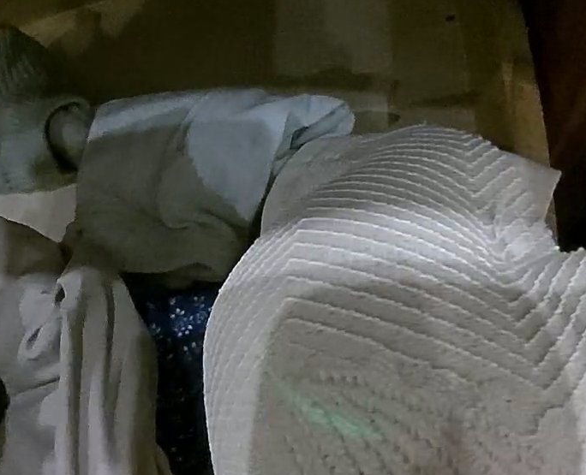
A string stretched from the white ribbed garment at 431,377 to pixel 31,257 would measure six inches.
From the camera's viewpoint, the closer of the white ribbed garment at 431,377 and the dark blue dotted cloth at 182,325 is the white ribbed garment.
Ranking pixel 583,45 and pixel 444,365 by depth, the farther comes out as pixel 583,45.
Looking through the camera, pixel 327,317 is about three inches away.
The image puts pixel 31,257 at a depth of seven inches.
How much farther pixel 153,105 is than pixel 282,454 from the camera: five inches.
Pixel 263,437 sits three inches from the camera.
